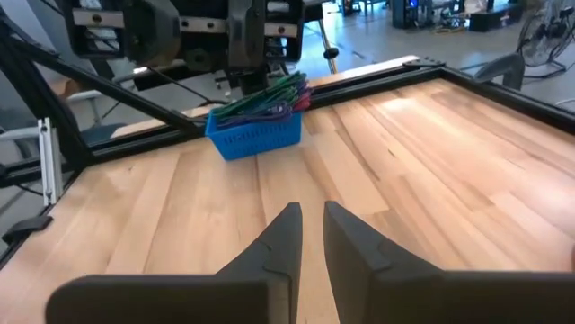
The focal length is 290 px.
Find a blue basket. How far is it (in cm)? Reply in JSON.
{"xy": [243, 140], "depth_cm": 44.6}
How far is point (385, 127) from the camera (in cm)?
46.0
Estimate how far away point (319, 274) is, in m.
0.263
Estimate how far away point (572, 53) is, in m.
2.573
